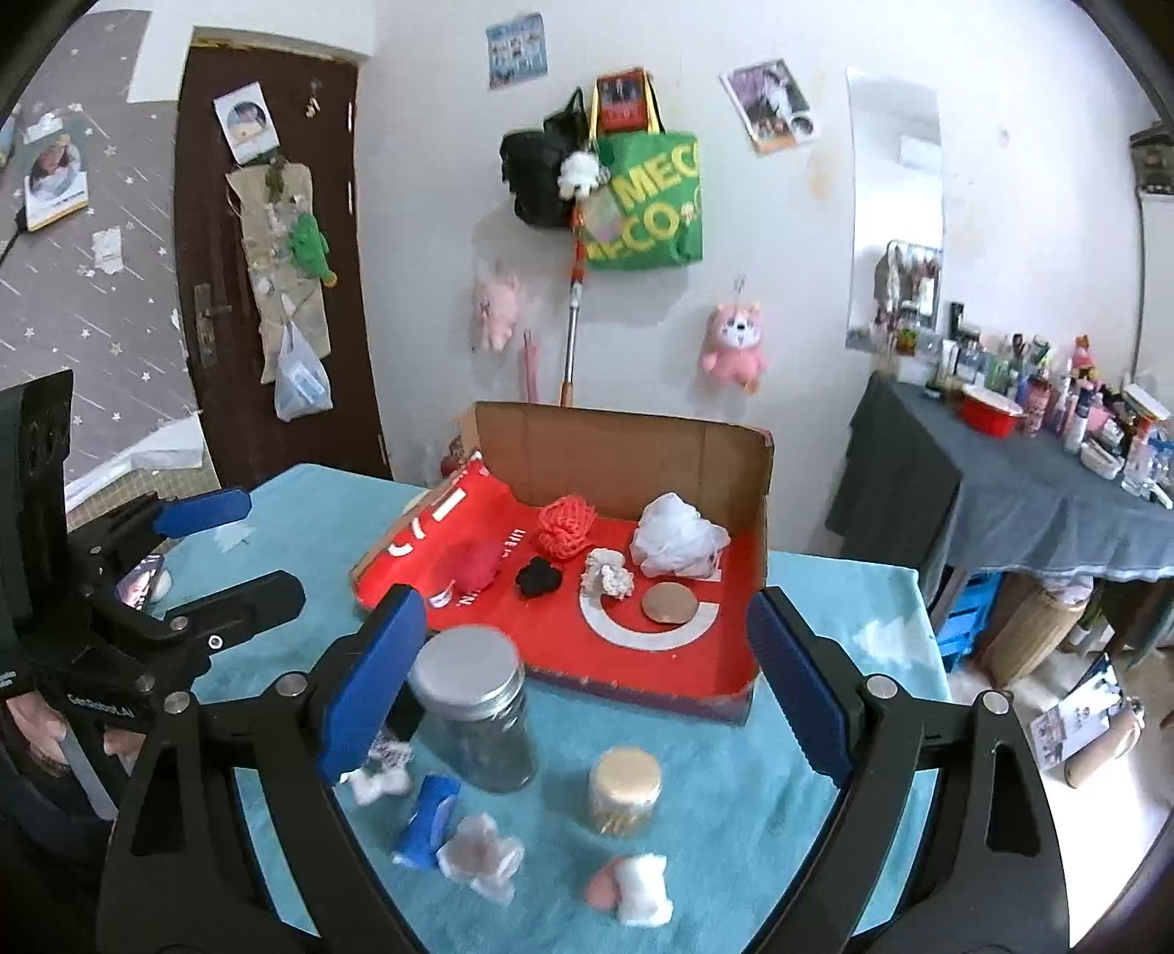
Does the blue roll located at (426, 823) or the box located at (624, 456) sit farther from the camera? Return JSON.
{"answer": "box"}
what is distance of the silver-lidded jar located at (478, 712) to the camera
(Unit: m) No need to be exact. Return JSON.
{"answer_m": 0.20}
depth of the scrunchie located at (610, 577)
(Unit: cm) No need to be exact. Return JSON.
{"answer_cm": 40}
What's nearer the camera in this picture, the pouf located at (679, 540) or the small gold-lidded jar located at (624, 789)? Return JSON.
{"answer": "small gold-lidded jar"}
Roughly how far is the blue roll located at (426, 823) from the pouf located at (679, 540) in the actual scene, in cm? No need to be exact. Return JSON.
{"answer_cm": 33}
